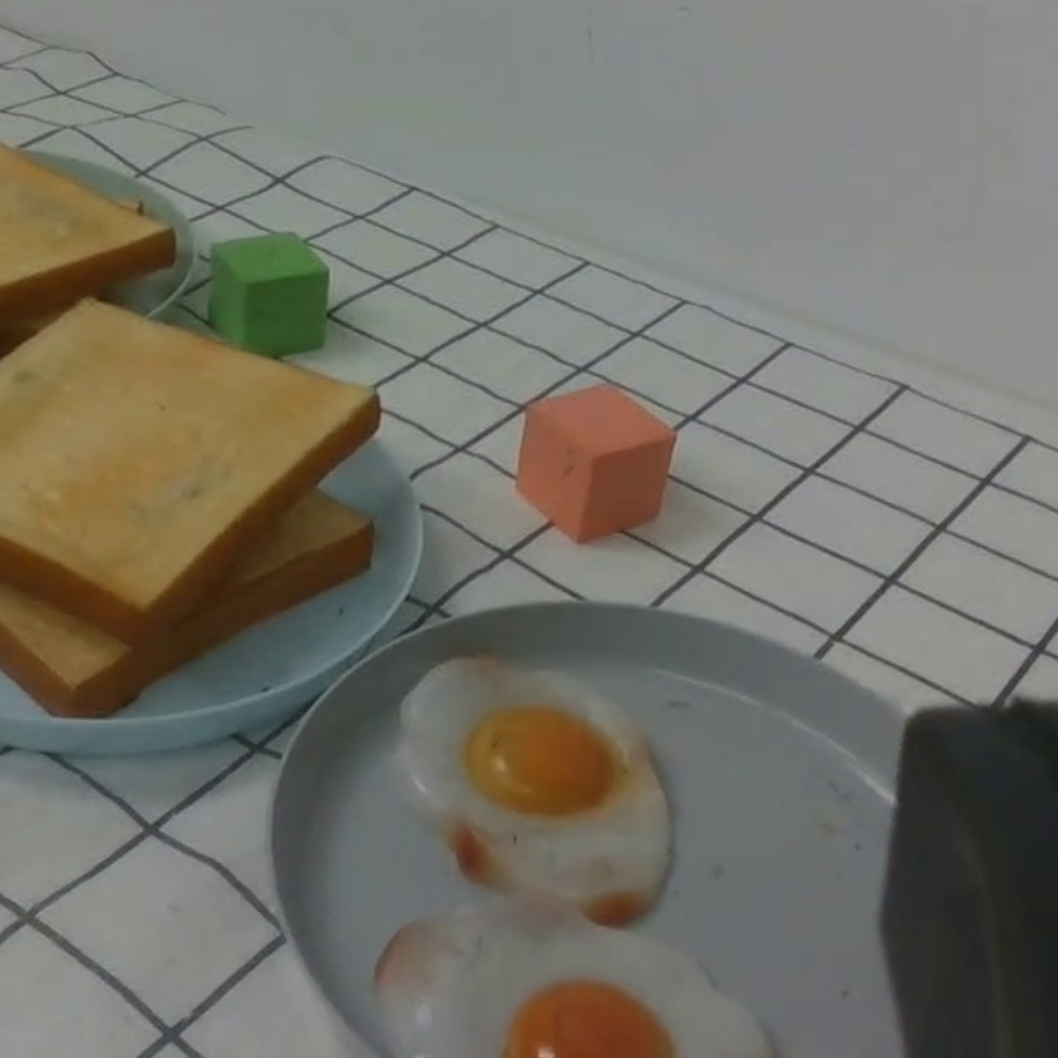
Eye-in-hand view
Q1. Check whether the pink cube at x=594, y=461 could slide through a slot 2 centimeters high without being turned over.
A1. no

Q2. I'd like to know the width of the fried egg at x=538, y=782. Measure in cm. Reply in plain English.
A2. The breadth of the fried egg at x=538, y=782 is about 7.3 centimeters.

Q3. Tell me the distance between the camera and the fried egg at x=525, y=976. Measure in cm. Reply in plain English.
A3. Looking through the camera, the fried egg at x=525, y=976 is about 38.2 centimeters away.

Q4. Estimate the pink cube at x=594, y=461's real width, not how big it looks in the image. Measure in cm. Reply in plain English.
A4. The width of the pink cube at x=594, y=461 is 4.8 centimeters.

